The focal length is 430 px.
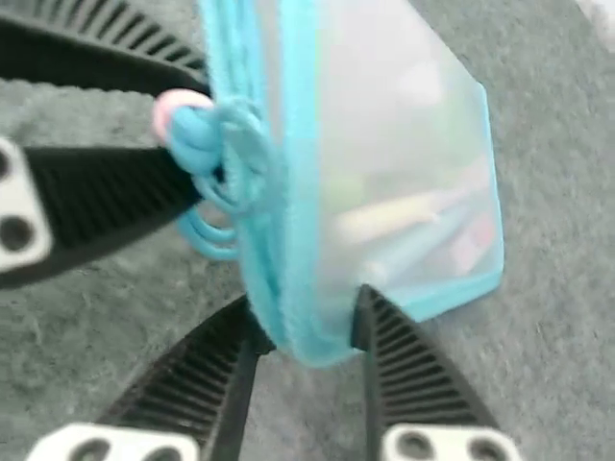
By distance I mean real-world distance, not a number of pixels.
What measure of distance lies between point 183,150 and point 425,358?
76 millimetres

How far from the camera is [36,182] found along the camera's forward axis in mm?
91

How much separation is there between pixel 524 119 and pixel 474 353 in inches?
7.66

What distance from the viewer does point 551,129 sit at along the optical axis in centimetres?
35.1

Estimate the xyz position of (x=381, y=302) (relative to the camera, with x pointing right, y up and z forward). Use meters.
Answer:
(0.019, -0.021, 0.125)

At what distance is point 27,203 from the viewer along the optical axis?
0.09 meters

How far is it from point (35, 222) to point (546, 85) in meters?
0.39

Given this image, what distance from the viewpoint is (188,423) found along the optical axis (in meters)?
0.08

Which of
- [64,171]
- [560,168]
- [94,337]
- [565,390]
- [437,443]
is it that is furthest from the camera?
[560,168]

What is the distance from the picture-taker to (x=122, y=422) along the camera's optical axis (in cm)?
7.9

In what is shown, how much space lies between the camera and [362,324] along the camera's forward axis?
116 millimetres

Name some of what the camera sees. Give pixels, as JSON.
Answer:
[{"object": "stationery", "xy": [414, 230]}]

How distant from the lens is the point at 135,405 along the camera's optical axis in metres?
0.08

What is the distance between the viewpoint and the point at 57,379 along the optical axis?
0.637ft

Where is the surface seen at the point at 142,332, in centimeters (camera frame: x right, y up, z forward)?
(-8.3, -4.9, 20.9)

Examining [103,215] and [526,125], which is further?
[526,125]

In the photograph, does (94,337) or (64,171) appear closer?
(64,171)
